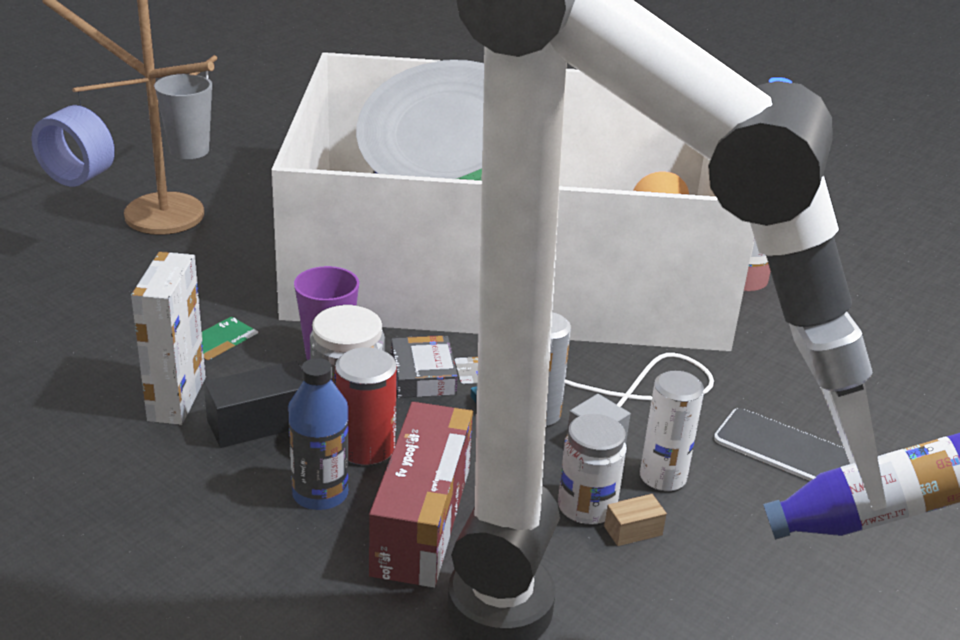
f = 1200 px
- depth at the can at (368, 403): 130 cm
- less depth (the bottle at (318, 439) vs the point at (219, 66)): the bottle at (318, 439)
- true distance the can at (368, 403) to the bottle at (318, 439): 9 cm
- the point at (486, 513) vs the point at (462, 444) closest: the point at (486, 513)
- lens-to-jar at (591, 467) distance: 124 cm
- distance from camera to the point at (514, 223): 91 cm
- distance from the jar at (591, 467) to the point at (462, 444): 14 cm
- sensor-to-point at (296, 250) distance: 153 cm
